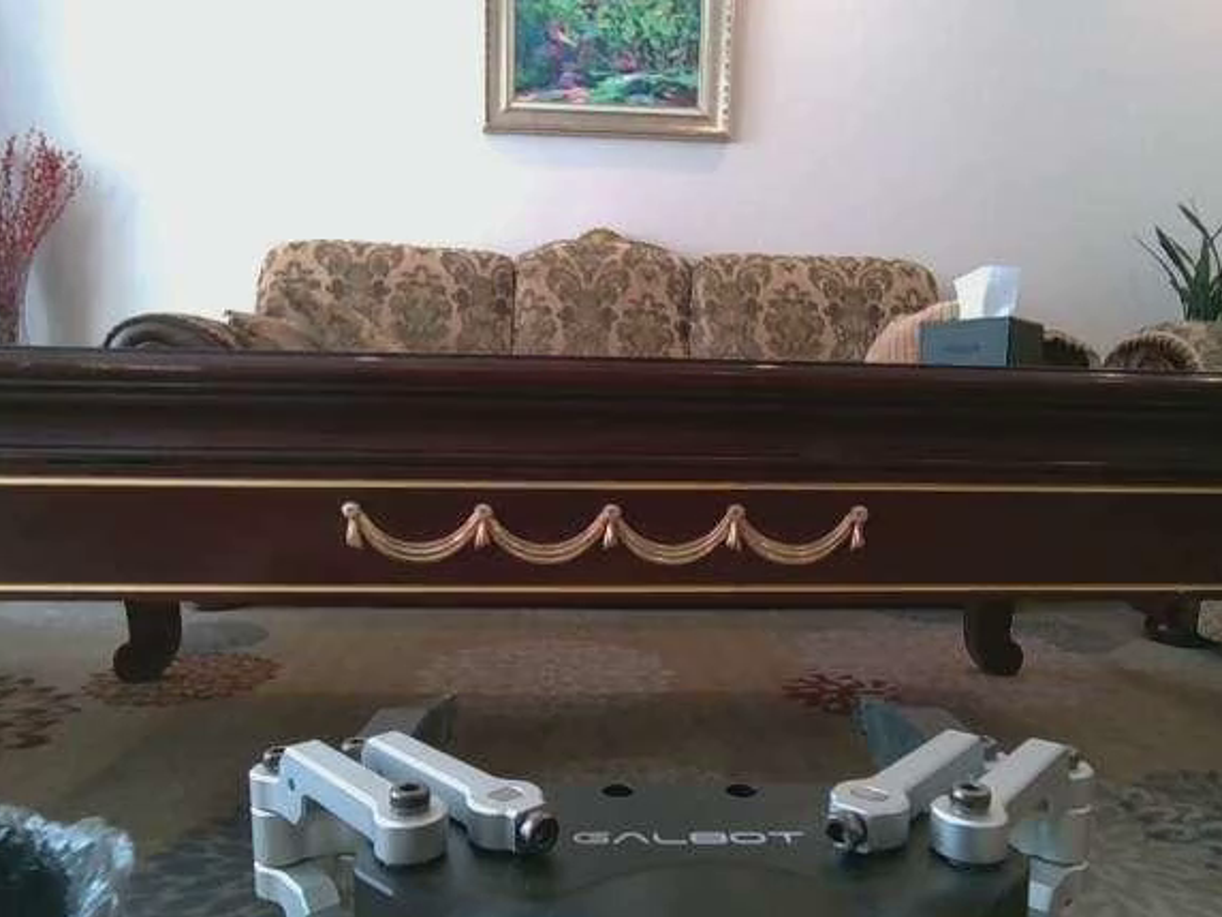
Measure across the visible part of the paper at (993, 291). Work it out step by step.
Real span ≈ 8.1 cm
Edges: (956, 291), (1017, 291)
Apparent span = 1017 - 956 = 61 px
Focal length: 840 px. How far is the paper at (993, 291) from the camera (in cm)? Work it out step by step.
Depth = focal length × real span / apparent span = 840 × 8.1 / 61 = 111.5 cm
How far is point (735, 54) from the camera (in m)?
2.676
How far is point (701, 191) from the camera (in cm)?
272.2
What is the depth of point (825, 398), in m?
0.698
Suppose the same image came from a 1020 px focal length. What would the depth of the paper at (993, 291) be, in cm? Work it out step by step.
Depth = focal length × real span / apparent span = 1020 × 8.1 / 61 = 135.4 cm
